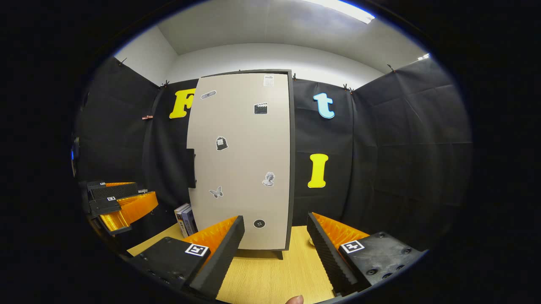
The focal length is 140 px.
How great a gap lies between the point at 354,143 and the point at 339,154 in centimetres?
20.7

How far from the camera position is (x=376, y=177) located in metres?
0.80

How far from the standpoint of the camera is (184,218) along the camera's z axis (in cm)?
51.3

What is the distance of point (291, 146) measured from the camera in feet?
1.48

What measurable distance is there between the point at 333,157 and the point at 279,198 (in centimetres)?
83.4

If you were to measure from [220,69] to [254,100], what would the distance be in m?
1.02

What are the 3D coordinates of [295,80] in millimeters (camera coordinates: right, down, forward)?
(221, -790, 1065)

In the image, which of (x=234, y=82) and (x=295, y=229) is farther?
(x=295, y=229)

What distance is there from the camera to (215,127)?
430 mm

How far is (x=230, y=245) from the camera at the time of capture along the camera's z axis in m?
0.09

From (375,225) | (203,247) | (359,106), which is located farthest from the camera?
(359,106)

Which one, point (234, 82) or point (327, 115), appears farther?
point (327, 115)

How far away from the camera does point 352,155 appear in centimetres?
109.7

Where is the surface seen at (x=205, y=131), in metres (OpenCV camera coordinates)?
(-0.230, -0.095, 0.426)

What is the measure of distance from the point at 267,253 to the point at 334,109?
136.2 cm

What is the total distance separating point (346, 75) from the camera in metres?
1.17

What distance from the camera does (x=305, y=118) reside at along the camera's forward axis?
1.07 meters

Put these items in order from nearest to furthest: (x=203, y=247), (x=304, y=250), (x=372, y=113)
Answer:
(x=203, y=247) → (x=304, y=250) → (x=372, y=113)

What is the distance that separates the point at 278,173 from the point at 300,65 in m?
1.40

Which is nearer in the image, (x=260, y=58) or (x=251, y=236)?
(x=251, y=236)

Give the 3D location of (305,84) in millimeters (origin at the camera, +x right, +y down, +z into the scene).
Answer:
(320, -748, 1073)

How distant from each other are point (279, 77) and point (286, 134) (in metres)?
0.27

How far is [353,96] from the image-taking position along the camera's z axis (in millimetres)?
1071
